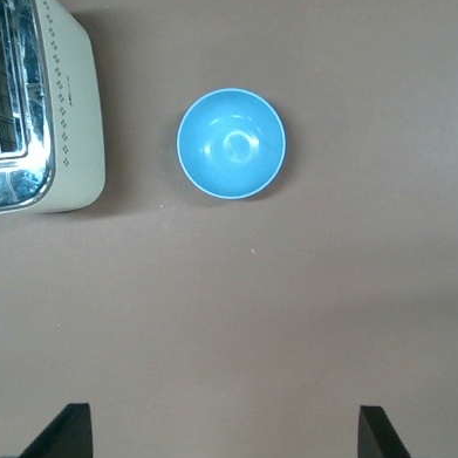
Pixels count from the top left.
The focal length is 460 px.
the blue bowl at 230,138 real width: 138 mm
